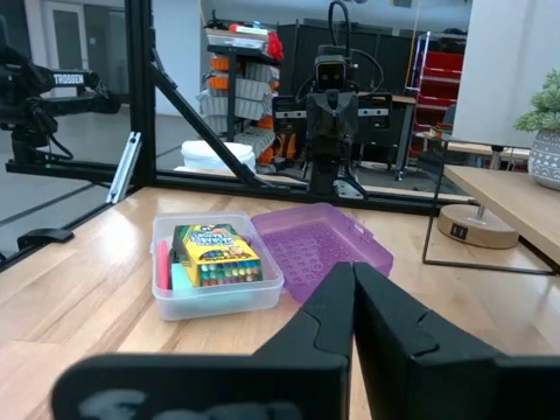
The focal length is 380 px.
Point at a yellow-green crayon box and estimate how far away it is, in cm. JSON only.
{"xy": [219, 260], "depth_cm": 39.8}
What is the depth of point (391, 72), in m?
4.01
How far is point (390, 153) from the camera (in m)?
3.80
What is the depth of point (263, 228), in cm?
57.8
